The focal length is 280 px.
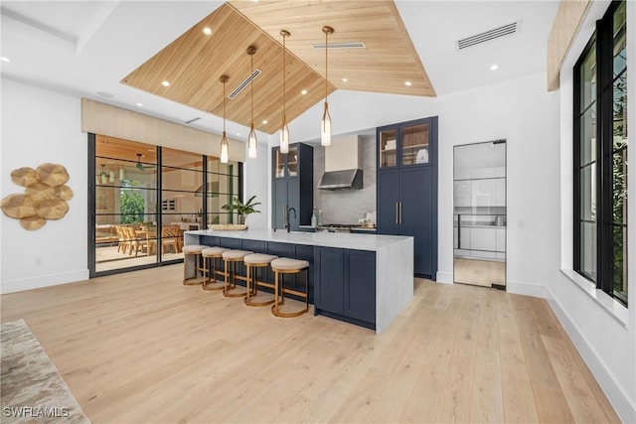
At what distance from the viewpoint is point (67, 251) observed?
15.1 ft

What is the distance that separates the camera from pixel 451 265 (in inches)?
178

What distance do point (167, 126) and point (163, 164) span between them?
78 centimetres

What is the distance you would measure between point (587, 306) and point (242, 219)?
508cm

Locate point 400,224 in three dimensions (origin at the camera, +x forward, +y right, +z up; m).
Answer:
(5.02, 1.49, -0.23)

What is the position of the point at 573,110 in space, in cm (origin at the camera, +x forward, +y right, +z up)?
(300, 274, 109)

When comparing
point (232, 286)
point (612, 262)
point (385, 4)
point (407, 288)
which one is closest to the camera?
point (612, 262)

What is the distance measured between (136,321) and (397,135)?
473 centimetres

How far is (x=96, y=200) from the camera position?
198 inches

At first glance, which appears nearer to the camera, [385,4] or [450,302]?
[385,4]

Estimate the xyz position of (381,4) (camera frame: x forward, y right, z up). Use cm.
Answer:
(271, 61, 201)

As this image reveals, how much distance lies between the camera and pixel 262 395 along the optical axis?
5.98 ft

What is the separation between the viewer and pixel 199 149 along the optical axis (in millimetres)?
6402

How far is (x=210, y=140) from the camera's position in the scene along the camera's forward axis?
6625 millimetres

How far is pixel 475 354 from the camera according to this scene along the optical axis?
2.30 metres

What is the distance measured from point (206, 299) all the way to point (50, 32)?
362cm

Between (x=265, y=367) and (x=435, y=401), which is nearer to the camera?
(x=435, y=401)

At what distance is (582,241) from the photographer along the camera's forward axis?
2.86m

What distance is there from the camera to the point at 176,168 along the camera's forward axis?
619 centimetres

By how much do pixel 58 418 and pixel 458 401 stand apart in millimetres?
2391

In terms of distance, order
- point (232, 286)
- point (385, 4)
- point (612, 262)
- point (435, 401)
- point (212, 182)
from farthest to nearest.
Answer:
1. point (212, 182)
2. point (232, 286)
3. point (385, 4)
4. point (612, 262)
5. point (435, 401)

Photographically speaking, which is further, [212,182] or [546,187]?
[212,182]

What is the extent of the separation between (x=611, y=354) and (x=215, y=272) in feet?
14.7
